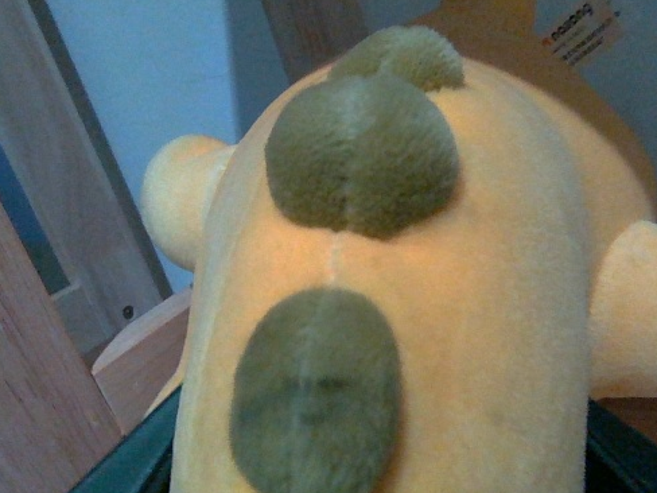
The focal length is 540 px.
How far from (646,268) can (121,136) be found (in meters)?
0.458

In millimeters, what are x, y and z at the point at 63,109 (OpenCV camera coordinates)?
(-222, -115, 447)

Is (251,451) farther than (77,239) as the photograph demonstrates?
No

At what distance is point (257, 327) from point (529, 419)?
34 millimetres

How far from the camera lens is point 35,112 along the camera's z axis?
0.430 m

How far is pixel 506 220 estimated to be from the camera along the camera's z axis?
0.070m

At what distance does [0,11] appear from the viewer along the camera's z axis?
0.414 meters

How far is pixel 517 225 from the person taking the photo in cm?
7.1

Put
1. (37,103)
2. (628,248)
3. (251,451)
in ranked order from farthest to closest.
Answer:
(37,103)
(628,248)
(251,451)

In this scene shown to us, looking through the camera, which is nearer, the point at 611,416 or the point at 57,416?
the point at 611,416

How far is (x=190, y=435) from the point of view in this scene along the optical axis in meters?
0.066

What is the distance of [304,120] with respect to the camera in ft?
0.210

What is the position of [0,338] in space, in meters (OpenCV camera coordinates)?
(-0.085, 0.024, 0.137)

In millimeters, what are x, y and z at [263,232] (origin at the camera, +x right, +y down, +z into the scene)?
(-8, -2, 67)

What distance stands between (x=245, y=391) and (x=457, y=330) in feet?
0.082

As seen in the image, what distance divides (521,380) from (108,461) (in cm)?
5.5

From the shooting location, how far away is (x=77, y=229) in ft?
1.475

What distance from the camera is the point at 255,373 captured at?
2.36 inches

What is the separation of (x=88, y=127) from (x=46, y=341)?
37.0 cm

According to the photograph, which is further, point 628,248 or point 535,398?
point 628,248

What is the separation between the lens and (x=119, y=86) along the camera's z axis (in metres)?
0.452

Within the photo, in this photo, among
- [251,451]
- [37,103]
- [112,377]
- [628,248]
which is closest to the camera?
[251,451]

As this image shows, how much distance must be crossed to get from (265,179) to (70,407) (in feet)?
0.393
